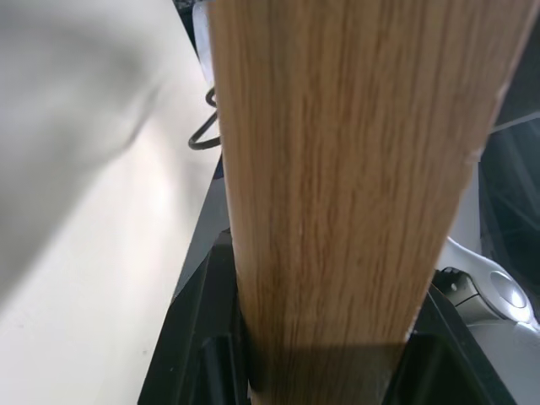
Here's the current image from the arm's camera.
1. Looking at this photo, what's the depth of the spot at x=20, y=304?
1: 170 millimetres
2: 99 millimetres
1
2. Relative to the spot at x=22, y=234, how far back does the spot at x=86, y=191 sit?
1: 100 millimetres
2: 53 millimetres
2
3. Straight-line distance, the spot at x=438, y=299 to the spot at x=20, y=304?
1: 286 millimetres
2: 613 millimetres
3: 196 millimetres
4: 419 millimetres
3
4. Give me the depth of the spot at x=372, y=102.
1: 90 millimetres
2: 48 millimetres
2
5. How far back from the lens is the spot at x=467, y=290?
1: 1068 millimetres
2: 547 millimetres
3: 281 millimetres
3
6. How much farther from the camera is the spot at x=87, y=371 than the spot at x=438, y=299?
1: 22 millimetres
2: 39 millimetres
3: 126 millimetres
4: 70 millimetres
3
